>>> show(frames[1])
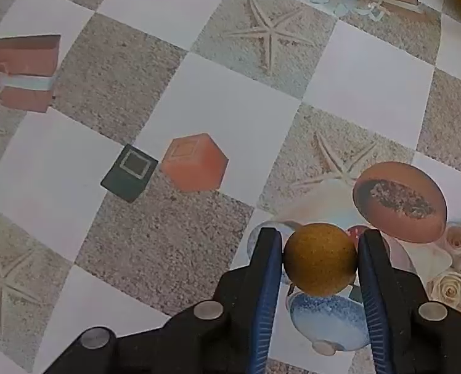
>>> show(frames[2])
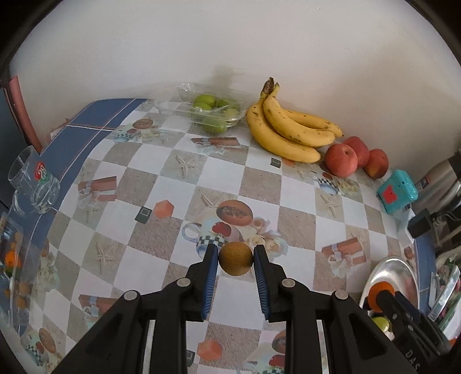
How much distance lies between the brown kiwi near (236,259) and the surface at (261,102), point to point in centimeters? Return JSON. {"result_cm": 31.1}
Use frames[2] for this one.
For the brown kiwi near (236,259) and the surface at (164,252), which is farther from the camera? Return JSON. {"result": "surface at (164,252)"}
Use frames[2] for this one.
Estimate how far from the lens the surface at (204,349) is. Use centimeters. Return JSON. {"result_cm": 15.6}
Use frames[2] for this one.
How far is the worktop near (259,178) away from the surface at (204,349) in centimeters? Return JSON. {"result_cm": 27.2}
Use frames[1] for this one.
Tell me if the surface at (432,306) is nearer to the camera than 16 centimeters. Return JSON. {"result": true}
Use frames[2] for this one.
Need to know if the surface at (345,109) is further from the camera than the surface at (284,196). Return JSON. {"result": true}
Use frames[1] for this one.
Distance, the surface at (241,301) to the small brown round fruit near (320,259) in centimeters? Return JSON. {"result_cm": 4.0}
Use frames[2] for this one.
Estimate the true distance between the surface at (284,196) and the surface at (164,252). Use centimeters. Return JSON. {"result_cm": 20.2}
